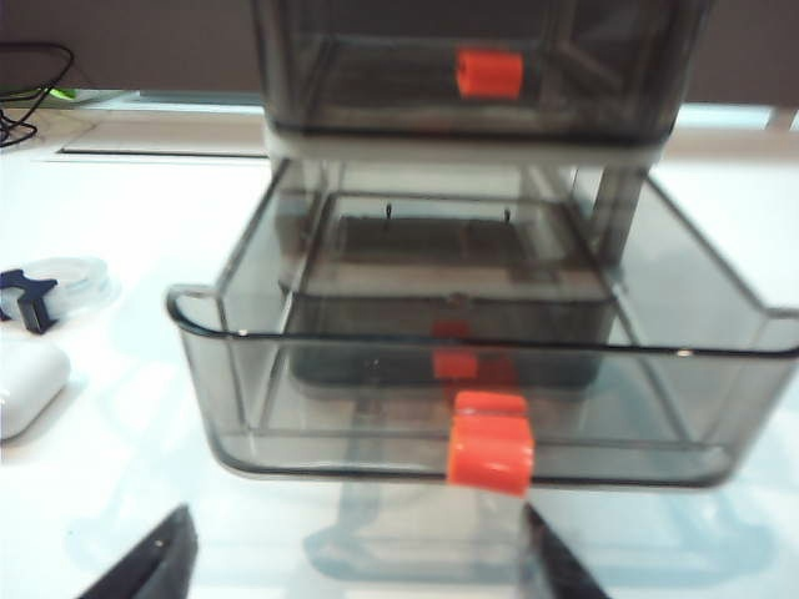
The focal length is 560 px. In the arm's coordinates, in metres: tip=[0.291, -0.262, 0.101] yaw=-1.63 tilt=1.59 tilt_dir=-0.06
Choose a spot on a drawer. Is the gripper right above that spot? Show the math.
Drawer: pixel (490, 452)
Spot straight below the gripper: below the picture
Gap right in the picture ~ 0.024 m
Gap up in the picture ~ 0.015 m
Picture right, in the arm's axes = (cos(yaw), sin(yaw)) = (cos(-1.63), sin(-1.63)) = (-0.059, -0.998)
Picture up, in the arm's axes = (-sin(yaw), cos(yaw)) = (0.998, -0.059)
Move = gap right * picture right + gap up * picture up = 0.024 * (-0.059, -0.998) + 0.015 * (0.998, -0.059) = (0.014, -0.025) m
Goal = tip + move = (0.291, -0.262) + (0.014, -0.025) = (0.305, -0.287) m
Length of the move = sqrt(0.014**2 + (-0.025)**2) = 0.029 m
Lined up (within 0.02 m)? 0.029 >= 0.02, so no
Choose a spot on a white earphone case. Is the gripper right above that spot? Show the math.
White earphone case: pixel (23, 388)
Spot straight below the gripper: below the picture
Gap right in the picture ~ -0.132 m
Gap up in the picture ~ 0.103 m
Picture right, in the arm's axes = (cos(yaw), sin(yaw)) = (cos(-1.63), sin(-1.63)) = (-0.059, -0.998)
Picture up, in the arm's axes = (-sin(yaw), cos(yaw)) = (0.998, -0.059)
Move = gap right * picture right + gap up * picture up = -0.132 * (-0.059, -0.998) + 0.103 * (0.998, -0.059) = (0.111, 0.126) m
Goal = tip + move = (0.291, -0.262) + (0.111, 0.126) = (0.402, -0.136) m
Length of the move = sqrt(0.111**2 + 0.126**2) = 0.168 m
Lined up (within 0.02 m)? 0.168 >= 0.02, so no
